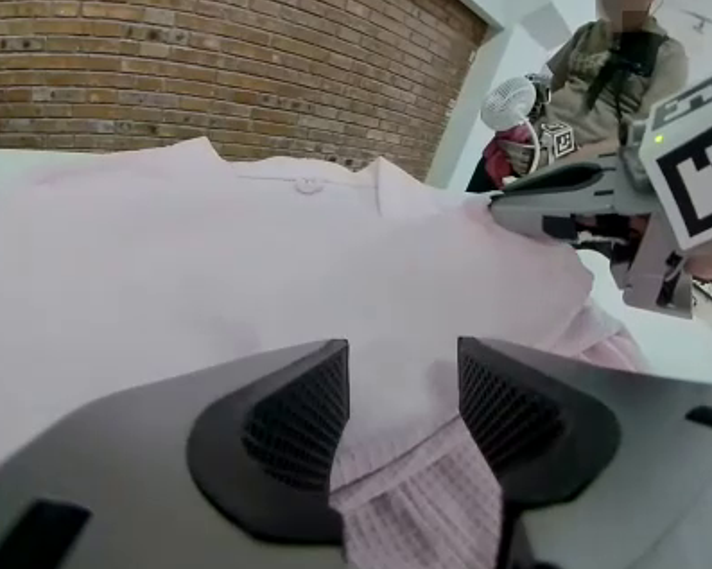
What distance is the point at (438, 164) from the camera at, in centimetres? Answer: 152
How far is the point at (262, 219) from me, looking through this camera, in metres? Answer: 0.19
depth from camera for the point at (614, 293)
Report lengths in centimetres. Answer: 27
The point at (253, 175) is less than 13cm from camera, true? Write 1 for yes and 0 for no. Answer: 0
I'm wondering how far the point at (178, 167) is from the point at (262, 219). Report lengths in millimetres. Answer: 90
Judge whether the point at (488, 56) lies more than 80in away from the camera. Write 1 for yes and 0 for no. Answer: 0
